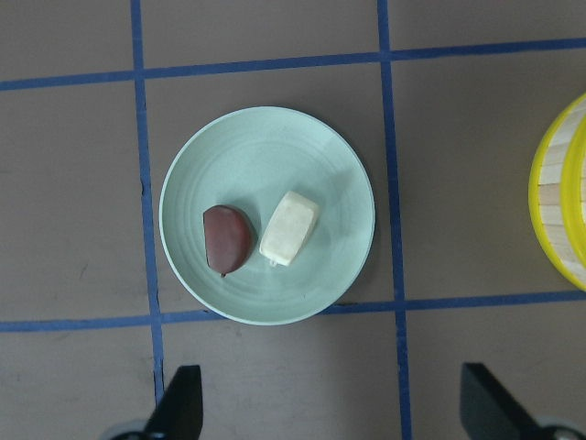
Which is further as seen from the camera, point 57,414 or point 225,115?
point 57,414

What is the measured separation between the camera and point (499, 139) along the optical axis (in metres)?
0.41

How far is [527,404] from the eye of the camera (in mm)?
410

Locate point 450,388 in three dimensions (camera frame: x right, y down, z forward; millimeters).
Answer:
(150, 165, 413)

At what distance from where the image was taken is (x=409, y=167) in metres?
0.41

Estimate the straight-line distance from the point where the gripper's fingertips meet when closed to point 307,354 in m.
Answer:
0.27

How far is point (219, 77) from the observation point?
1.368ft

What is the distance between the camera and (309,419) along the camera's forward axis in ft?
1.38

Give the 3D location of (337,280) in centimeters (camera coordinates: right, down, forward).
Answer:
(3.8, 5.8, 40.1)

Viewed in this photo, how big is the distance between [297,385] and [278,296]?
92 mm

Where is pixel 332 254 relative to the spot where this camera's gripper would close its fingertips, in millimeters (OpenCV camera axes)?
(23, -24, 252)

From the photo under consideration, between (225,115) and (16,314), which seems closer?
(225,115)

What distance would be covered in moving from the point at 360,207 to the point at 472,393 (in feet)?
0.89

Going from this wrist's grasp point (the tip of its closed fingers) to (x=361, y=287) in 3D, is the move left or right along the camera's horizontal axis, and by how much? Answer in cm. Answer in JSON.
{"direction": "right", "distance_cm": 5.1}

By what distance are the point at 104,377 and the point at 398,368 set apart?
0.966ft

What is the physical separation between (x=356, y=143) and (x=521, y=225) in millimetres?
177

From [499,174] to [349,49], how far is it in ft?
0.62

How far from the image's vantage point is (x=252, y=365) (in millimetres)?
421

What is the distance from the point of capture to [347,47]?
0.41 m

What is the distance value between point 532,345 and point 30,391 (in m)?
0.50

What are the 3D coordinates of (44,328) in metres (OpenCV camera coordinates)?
(-0.257, 0.111, 0.429)

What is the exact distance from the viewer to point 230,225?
0.38 metres

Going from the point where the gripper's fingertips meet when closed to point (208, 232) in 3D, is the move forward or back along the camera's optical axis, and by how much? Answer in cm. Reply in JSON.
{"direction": "forward", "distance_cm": 22.1}

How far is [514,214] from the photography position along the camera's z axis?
16.03 inches

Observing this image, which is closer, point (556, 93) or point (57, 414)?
point (556, 93)
